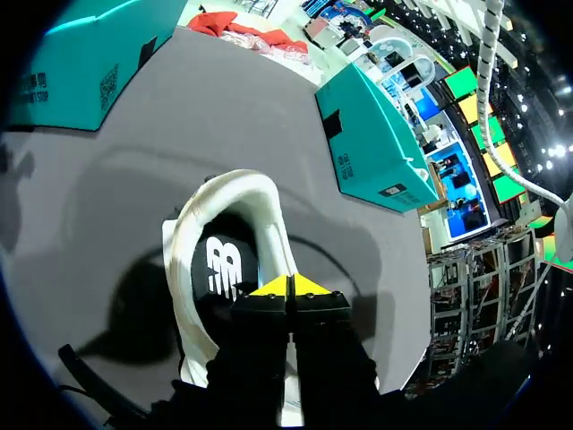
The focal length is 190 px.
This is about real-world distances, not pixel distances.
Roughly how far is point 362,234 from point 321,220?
118mm

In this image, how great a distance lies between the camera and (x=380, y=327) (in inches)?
12.30

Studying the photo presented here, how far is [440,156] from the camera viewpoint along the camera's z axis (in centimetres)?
501.9

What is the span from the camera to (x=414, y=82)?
4.090 m

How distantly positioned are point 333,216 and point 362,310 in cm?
18.4

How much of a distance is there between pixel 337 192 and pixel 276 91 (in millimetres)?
245

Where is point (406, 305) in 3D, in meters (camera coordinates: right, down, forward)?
(0.343, 0.285, 0.419)

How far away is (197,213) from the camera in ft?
0.354

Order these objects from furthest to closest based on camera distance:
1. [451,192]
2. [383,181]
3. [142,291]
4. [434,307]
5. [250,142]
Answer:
[451,192] > [434,307] > [383,181] > [250,142] > [142,291]

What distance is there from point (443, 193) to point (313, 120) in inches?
119.70

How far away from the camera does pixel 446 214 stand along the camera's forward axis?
478.7cm

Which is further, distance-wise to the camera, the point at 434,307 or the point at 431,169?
the point at 431,169

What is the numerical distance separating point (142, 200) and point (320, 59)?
4417mm

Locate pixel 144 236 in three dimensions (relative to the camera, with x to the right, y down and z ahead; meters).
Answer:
(-0.137, 0.029, 0.141)

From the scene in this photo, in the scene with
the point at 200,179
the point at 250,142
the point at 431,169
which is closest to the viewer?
the point at 200,179

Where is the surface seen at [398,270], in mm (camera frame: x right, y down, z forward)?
(295, 170, 429)

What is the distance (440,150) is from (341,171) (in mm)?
7300

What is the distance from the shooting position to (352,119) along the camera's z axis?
13.33 inches

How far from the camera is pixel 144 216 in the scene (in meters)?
0.147

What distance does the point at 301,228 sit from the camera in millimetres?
265

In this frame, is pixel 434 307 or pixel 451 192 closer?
pixel 434 307

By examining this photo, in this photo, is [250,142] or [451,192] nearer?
[250,142]

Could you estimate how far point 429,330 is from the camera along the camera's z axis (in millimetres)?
535
